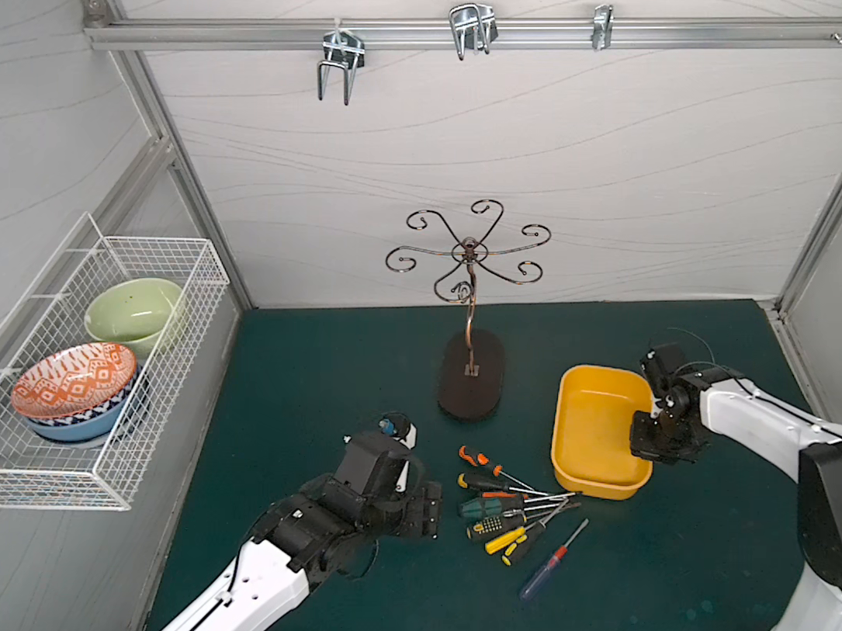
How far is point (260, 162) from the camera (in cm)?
99.4
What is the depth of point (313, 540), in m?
0.53
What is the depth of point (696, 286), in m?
1.24
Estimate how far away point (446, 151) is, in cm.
98.6
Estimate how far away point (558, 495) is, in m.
0.94
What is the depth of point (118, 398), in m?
0.60
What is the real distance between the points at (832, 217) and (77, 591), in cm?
136.4
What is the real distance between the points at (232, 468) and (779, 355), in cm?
107.9
